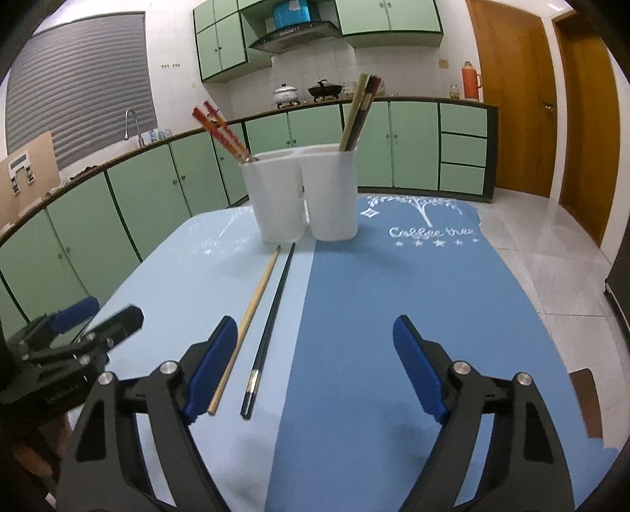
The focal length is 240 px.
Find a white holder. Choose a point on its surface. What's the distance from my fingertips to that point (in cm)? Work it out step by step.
Where the fingertips would meet: pixel (317, 324), depth: about 12.9 cm
White holder: pixel (329, 171), depth: about 27.3 cm
Ahead = object depth - fingertip depth = 27.3 - 12.9 = 14.4 cm
Right of the fingertips: about 1.5 cm
Down from the fingertips: about -13.8 cm
Straight-line distance = sqrt(ahead^2 + right^2 + down^2) = sqrt(14.4^2 + 1.5^2 + (-13.8)^2) = 20.0 cm
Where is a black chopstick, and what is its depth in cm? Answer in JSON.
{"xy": [256, 370], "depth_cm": 17.3}
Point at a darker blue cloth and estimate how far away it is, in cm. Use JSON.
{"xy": [357, 436], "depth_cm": 12.3}
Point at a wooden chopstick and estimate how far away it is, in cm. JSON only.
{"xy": [259, 292], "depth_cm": 25.4}
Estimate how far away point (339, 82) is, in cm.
186.6
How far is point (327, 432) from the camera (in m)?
0.13
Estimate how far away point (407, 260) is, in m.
0.27
